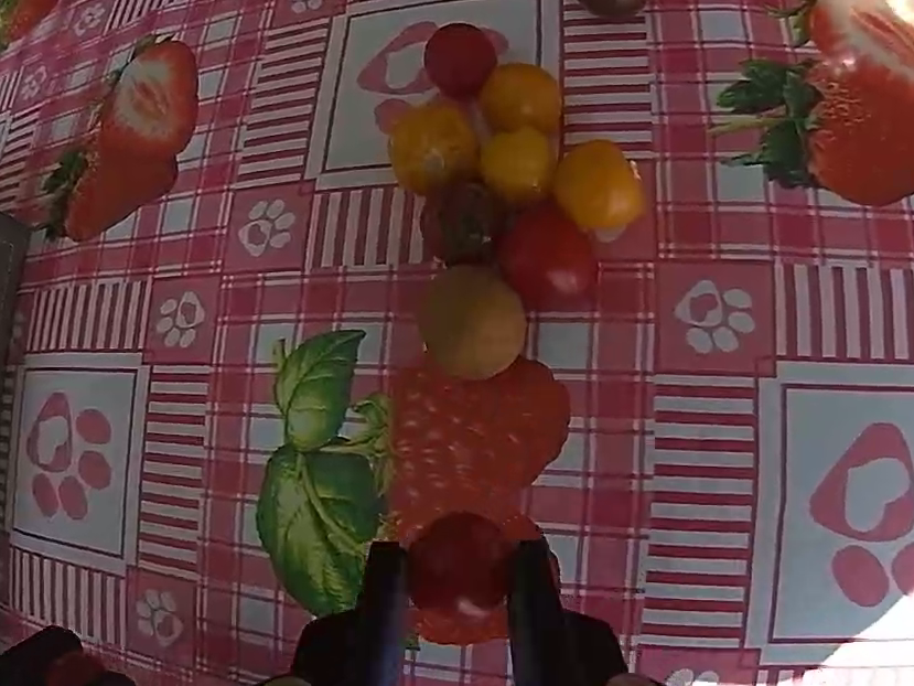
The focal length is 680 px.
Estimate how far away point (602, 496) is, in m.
0.155
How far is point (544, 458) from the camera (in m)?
0.161
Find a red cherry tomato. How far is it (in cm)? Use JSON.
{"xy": [460, 55], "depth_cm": 16.4}
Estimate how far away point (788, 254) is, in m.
0.149
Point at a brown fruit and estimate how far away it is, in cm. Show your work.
Pixel: (472, 320)
Endpoints: (472, 266), (472, 379)
Size in the image = 379 - 266 = 113 px
Real size: about 2.6 cm
Distance from the camera = focal length * real size / size in the image = 680 * 2.6 / 113 = 15.6 cm
